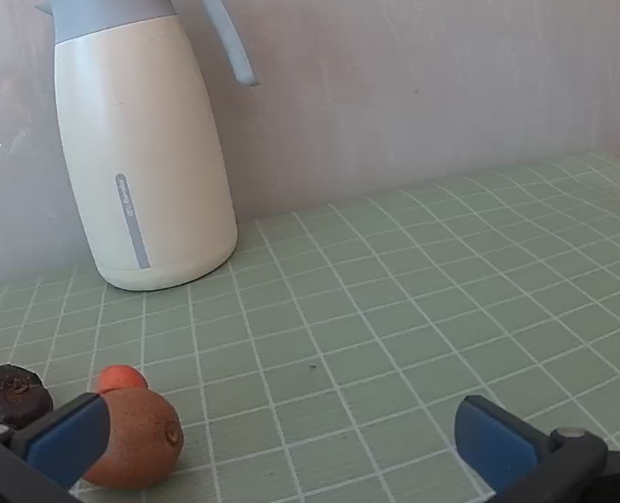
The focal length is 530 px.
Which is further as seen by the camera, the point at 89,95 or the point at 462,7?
the point at 462,7

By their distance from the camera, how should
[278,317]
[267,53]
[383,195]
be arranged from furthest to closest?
[383,195] > [267,53] > [278,317]

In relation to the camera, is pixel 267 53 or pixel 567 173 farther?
pixel 567 173

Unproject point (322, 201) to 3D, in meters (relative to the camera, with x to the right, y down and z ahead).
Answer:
(0.013, -0.053, 0.565)

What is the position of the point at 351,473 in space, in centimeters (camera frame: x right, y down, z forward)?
(2.0, 10.2, 23.2)

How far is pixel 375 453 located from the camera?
24.2cm

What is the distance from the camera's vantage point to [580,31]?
0.557 meters

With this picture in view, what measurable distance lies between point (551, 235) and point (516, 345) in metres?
0.157

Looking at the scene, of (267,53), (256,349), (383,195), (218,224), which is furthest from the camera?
(383,195)

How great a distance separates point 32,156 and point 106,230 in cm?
16.0

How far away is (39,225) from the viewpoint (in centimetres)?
50.2

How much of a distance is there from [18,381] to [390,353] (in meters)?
0.227

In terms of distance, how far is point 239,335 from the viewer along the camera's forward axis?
34.8cm

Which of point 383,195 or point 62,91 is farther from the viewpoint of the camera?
point 383,195

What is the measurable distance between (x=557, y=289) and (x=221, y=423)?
0.784 ft

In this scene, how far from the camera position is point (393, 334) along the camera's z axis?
327 millimetres

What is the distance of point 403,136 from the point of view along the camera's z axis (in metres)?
0.556

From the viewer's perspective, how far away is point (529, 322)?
315 millimetres

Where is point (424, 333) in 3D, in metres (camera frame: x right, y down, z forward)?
(0.071, 0.050, 0.325)

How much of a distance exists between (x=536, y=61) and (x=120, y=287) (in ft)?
1.671

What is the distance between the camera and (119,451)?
0.213m

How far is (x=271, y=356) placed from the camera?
32.4 centimetres

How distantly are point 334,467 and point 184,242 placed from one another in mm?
232
